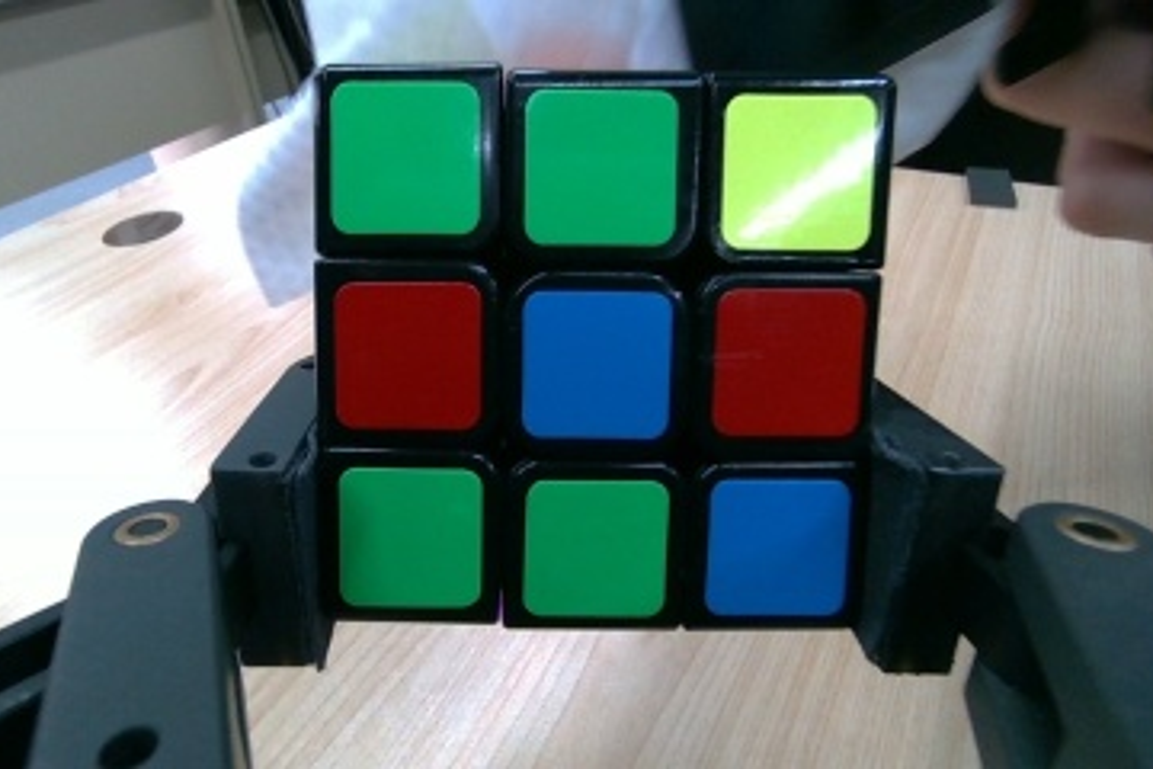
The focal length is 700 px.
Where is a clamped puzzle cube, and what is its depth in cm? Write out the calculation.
Location: (603, 232)
Endpoints: (317, 339), (871, 358)
Apparent span = √((871 - 317)² + (358 - 339)²) = 554 px
Physical span ≈ 6.1 cm
Distance from the camera = focal length × physical span / apparent span = 700 × 6.1 / 554 = 7.7 cm
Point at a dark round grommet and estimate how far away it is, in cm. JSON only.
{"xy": [155, 225], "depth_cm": 43.7}
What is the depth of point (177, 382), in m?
0.298
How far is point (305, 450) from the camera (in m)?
0.079
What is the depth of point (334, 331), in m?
0.077
